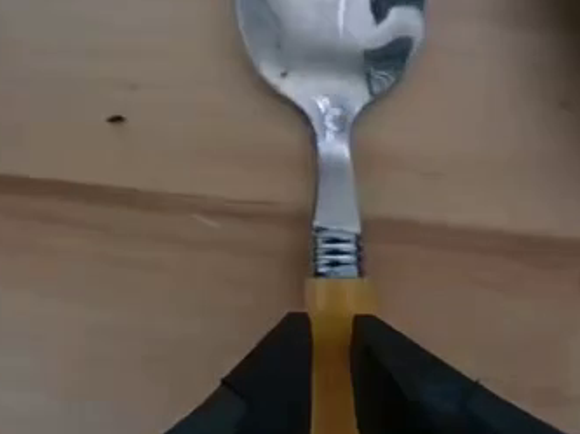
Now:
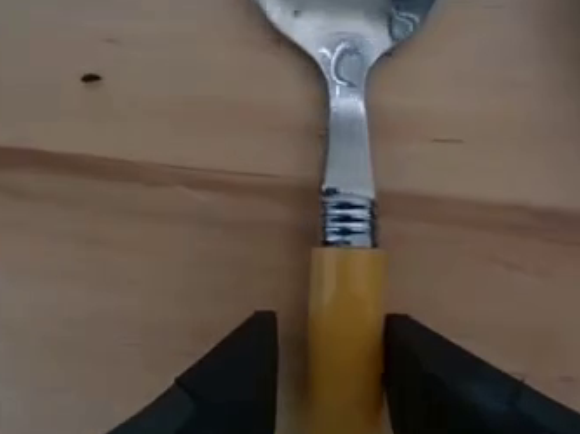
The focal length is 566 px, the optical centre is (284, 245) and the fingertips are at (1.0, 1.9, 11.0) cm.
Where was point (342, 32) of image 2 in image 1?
[326, 89]
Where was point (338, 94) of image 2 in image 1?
[326, 141]
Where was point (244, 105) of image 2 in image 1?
[246, 145]
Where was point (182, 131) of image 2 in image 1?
[194, 166]
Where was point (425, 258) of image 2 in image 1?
[413, 278]
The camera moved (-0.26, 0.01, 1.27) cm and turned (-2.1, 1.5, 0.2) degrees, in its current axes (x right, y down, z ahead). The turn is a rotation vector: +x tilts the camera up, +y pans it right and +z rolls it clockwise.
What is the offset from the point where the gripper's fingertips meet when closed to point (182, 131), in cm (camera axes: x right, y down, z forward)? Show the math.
In image 1: (194, 166)
Lens distortion: small
Without the rotation = (194, 166) rotated by (2.1, -1.5, -0.2) degrees = (178, 145)
Shift in y = 145 - 131 = 14 px
Pixels from centre = 145 - 245 = -100 px
Depth = (focal length * move down - pixels from centre * move ahead) / shift = (566 * 0.01 - (-100) * 1.27) / 14 = (5.66 - (-127)) / 14 = 132.66 / 14 = 9.5 cm
Right of the camera = (x - centre x) * depth / focal length = (182 - 284) * 9.5 / 566 = -1.7 cm
Down from the camera = (y - centre y) * depth / focal length = (131 - 245) * 9.5 / 566 = -1.9 cm
From the fingertips = (right, down, depth) - fingertips = (-1.7, -1.9, 9.5) - (1.0, 1.9, 11.0) = (-2.7, -3.8, -1.5) cm
Is that point where the fingertips would close? no
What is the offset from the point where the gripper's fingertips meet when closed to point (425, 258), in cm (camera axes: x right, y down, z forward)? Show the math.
In image 1: (413, 278)
Lens distortion: small
Without the rotation = (413, 278) rotated by (2.1, -1.5, -0.2) degrees = (397, 257)
Shift in x = 397 - 425 = -28 px
Pixels from centre = 397 - 284 = 113 px
Depth = (focal length * move right - pixels from centre * move ahead) / shift = (566 * (-0.26) - 113 * 1.27) / (-28) = (-147.16 - 143.51) / (-28) = -290.67 / (-28) = 10.4 cm
Right of the camera = (x - centre x) * depth / focal length = (425 - 284) * 10.4 / 566 = 2.6 cm
Down from the camera = (y - centre y) * depth / focal length = (258 - 245) * 10.4 / 566 = 0.2 cm
From the fingertips = (right, down, depth) - fingertips = (2.6, 0.2, 10.4) - (1.0, 1.9, 11.0) = (1.6, -1.7, -0.6) cm
Is that point where the fingertips would close? maybe
